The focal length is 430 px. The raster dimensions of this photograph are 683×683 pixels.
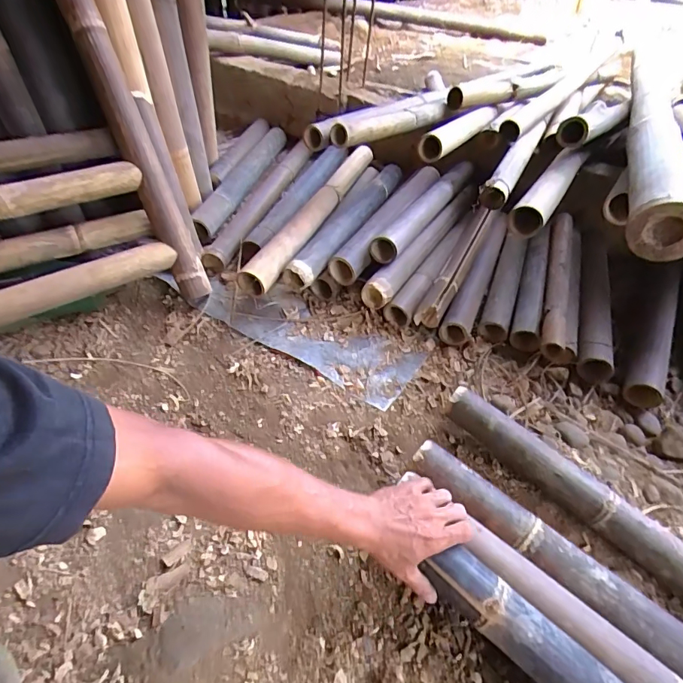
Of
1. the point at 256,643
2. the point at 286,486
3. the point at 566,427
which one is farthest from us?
the point at 566,427

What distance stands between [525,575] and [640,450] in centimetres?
36.8

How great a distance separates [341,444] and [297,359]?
0.619ft

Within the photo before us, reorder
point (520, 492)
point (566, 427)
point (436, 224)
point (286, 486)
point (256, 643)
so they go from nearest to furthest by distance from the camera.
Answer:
point (286, 486) < point (256, 643) < point (520, 492) < point (566, 427) < point (436, 224)

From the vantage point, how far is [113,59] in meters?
0.70

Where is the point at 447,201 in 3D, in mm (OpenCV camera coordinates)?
(263, -346, 1069)

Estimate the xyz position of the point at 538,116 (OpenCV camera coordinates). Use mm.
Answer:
(489, -558, 1075)

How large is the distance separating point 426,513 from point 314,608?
0.635 feet

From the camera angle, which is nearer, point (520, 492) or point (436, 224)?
point (520, 492)

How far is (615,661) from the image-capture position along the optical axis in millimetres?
477

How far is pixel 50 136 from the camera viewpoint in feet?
2.52

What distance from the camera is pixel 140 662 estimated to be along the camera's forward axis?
0.47 meters

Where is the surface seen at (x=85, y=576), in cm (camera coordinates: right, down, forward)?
(-31.4, 28.8, 53.1)

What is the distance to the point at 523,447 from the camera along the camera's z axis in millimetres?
641

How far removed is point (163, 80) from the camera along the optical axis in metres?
0.88

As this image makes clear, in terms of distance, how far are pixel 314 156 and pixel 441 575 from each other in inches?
45.53

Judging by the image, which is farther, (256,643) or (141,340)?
(141,340)

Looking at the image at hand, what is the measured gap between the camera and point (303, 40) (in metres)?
1.55

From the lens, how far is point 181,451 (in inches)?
13.24

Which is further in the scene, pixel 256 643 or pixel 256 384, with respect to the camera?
pixel 256 384

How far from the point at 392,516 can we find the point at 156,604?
0.30 metres

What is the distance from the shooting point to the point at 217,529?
58.5 centimetres

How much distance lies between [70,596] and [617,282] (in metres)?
1.20
